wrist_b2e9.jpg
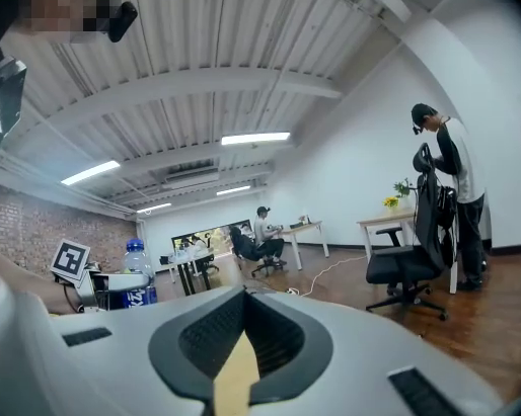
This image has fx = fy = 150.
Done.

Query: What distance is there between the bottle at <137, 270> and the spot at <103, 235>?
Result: 4.94 m
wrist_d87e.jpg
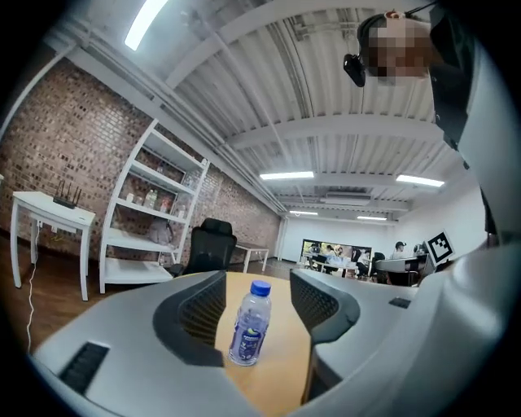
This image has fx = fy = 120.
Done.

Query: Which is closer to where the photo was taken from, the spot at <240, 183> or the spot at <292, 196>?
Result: That would be the spot at <240, 183>.
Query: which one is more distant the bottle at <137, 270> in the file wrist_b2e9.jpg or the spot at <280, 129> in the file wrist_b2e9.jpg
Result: Probably the spot at <280, 129> in the file wrist_b2e9.jpg.
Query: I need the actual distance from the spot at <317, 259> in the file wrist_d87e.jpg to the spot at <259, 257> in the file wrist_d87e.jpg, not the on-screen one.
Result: Looks like 2.94 m.
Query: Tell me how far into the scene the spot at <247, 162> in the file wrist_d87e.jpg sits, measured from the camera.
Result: Its depth is about 3.27 m.
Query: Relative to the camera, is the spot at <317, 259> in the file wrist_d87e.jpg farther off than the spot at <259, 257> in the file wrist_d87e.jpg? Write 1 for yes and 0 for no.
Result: 0
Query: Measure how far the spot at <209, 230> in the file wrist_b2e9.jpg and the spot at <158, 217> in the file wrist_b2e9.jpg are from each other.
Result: The distance is about 1.88 m.
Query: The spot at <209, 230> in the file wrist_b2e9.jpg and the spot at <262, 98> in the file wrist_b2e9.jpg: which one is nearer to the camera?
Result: The spot at <262, 98> in the file wrist_b2e9.jpg, by the look of it.
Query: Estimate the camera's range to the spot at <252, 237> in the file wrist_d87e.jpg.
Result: Approximately 4.19 m.
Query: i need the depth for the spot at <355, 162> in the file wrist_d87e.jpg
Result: It's about 2.22 m away.
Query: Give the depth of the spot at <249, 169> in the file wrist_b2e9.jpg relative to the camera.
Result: 4.91 m from the camera.
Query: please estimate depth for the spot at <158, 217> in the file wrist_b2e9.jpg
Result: Around 4.65 m.
